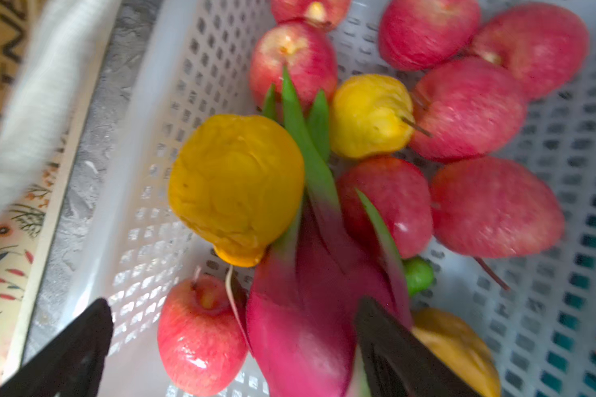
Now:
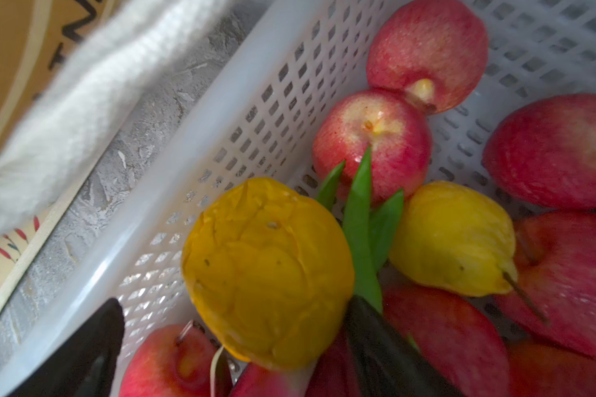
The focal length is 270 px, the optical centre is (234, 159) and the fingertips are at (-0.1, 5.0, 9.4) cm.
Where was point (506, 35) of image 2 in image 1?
out of view
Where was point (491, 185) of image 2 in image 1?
[391, 70]
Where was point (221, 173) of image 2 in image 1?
[179, 125]
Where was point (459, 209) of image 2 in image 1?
[366, 90]
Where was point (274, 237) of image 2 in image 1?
[230, 147]
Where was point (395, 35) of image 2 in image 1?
out of view
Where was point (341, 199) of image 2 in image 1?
[280, 113]
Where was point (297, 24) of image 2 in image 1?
out of view
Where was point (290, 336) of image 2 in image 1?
[260, 207]
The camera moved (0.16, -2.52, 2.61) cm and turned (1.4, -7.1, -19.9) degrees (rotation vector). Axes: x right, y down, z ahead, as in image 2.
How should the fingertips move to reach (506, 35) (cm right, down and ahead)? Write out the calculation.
Same point in image 1: out of view, so can't triangulate
Depth ≈ 14.5 cm
Right of the camera ≈ 14.7 cm
Down from the camera ≈ -6.3 cm
From the fingertips = (right, down, depth) − fingertips = (14.7, -6.3, 14.5) − (-0.1, 5.0, 9.4) = (14.8, -11.3, 5.1) cm
Between the fingers? no
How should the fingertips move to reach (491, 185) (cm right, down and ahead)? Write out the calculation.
Same point in image 1: (391, 70)
Lens distortion: small, but non-square pixels can throw off triangulation
Depth ≈ 16.5 cm
Right of the camera = (x − centre x) × depth ÷ focal length = (491 − 234) × 16.5 ÷ 270 = 15.7 cm
Down from the camera = (y − centre y) × depth ÷ focal length = (185 − 159) × 16.5 ÷ 270 = 1.6 cm
From the fingertips = (right, down, depth) − fingertips = (15.7, 1.6, 16.5) − (-0.1, 5.0, 9.4) = (15.8, -3.4, 7.1) cm
Between the fingers? no
